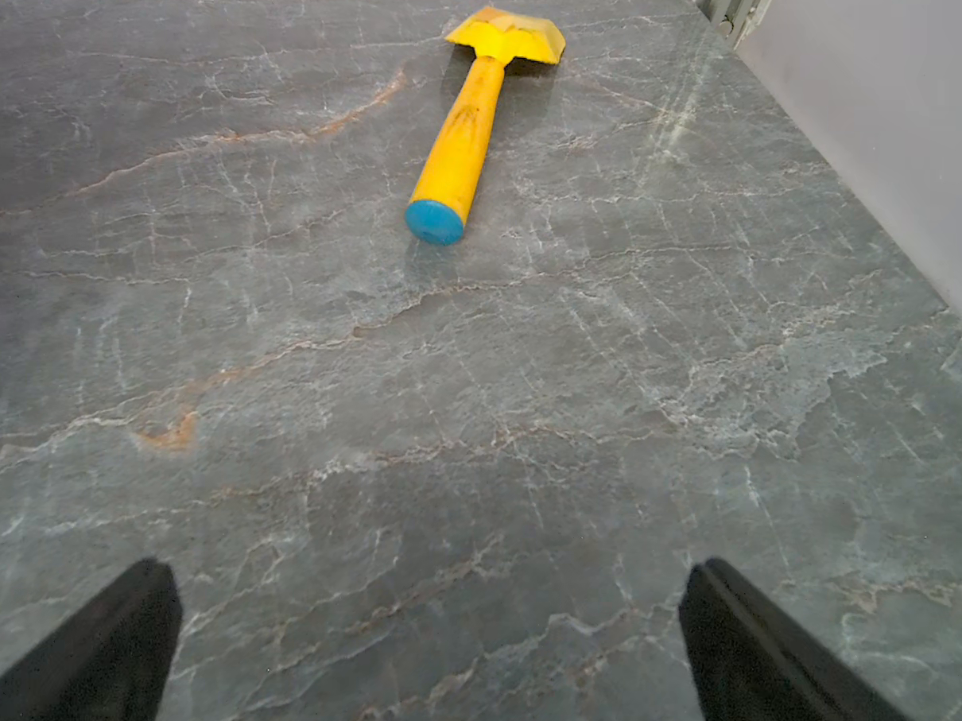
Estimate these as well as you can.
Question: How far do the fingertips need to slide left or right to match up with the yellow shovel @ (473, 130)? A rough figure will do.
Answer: right by 2 centimeters

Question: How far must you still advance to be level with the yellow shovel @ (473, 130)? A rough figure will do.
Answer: roughly 18 centimeters

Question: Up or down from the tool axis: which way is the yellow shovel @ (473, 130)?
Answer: up

